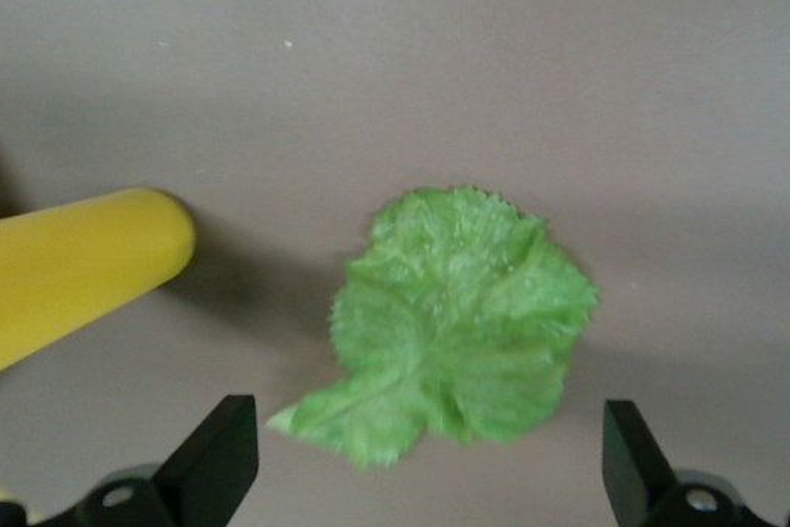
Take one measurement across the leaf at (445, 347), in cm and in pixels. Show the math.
Actual size ~ 14.3 cm
Opposite edges: (388, 463), (514, 209)
Size in pixels = sqrt((514 - 388)**2 + (463 - 209)**2) = 284 px
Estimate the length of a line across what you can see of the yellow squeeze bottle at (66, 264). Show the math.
Actual size ~ 4.4 cm
Opposite edges: (39, 212), (95, 317)
Size in pixels = sqrt((95 - 39)**2 + (317 - 212)**2) = 119 px
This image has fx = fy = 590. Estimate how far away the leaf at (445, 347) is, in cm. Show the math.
Distance = focal length * actual size / size in pixels = 590 * 14.3 / 284 = 29.7 cm
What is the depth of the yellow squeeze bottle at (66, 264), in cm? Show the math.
Distance = focal length * actual size / size in pixels = 590 * 4.4 / 119 = 21.8 cm
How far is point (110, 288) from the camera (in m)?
0.23
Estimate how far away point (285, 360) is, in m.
0.30
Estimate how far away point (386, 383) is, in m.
0.28
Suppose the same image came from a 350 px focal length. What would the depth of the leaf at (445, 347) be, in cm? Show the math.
Distance = focal length * actual size / size in pixels = 350 * 14.3 / 284 = 17.6 cm
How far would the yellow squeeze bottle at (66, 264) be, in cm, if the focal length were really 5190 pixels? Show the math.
Distance = focal length * actual size / size in pixels = 5190 * 4.4 / 119 = 191.9 cm
